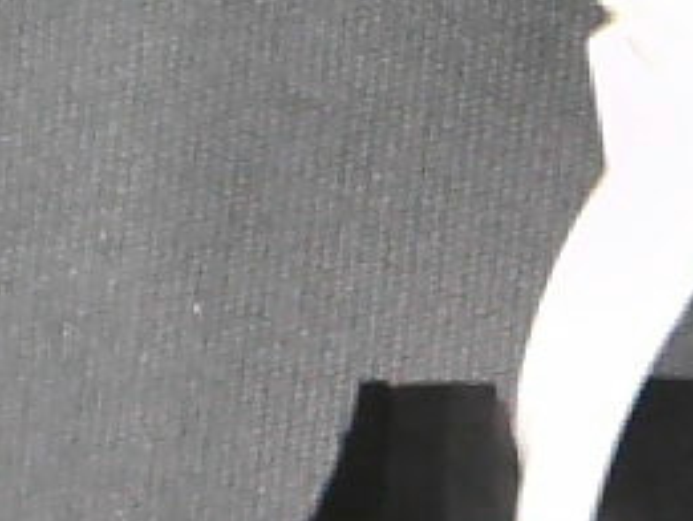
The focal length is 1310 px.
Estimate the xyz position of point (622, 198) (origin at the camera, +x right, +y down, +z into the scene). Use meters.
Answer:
(0.021, -0.005, 0.098)

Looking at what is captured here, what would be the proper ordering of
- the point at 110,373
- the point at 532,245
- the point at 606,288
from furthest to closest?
the point at 110,373
the point at 532,245
the point at 606,288

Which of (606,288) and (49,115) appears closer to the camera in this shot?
(606,288)

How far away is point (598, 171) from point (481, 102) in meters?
0.025

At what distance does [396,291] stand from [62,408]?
0.068m

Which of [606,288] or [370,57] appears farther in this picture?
[370,57]

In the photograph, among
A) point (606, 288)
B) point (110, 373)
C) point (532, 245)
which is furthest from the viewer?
point (110, 373)

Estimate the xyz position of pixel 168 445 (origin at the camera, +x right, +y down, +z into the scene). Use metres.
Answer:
(-0.033, 0.034, 0.262)

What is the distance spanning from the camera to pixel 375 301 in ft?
0.818

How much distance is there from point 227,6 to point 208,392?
0.073 metres

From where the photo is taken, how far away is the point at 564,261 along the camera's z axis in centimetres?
10.1

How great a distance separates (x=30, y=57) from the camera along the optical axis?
259mm

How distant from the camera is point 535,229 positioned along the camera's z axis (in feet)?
0.787

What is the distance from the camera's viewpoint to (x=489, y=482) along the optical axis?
0.106m

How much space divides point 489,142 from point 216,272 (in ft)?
0.189

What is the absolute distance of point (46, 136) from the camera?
0.854ft

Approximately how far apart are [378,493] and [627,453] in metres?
0.020

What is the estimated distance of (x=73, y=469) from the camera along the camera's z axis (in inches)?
10.52

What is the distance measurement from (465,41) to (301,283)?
0.181ft

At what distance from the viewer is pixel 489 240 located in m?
0.242

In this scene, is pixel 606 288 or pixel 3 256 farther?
pixel 3 256

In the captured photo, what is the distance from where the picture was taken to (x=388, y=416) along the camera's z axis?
0.114 m

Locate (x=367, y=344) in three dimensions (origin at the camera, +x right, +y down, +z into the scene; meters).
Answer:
(0.004, 0.016, 0.251)
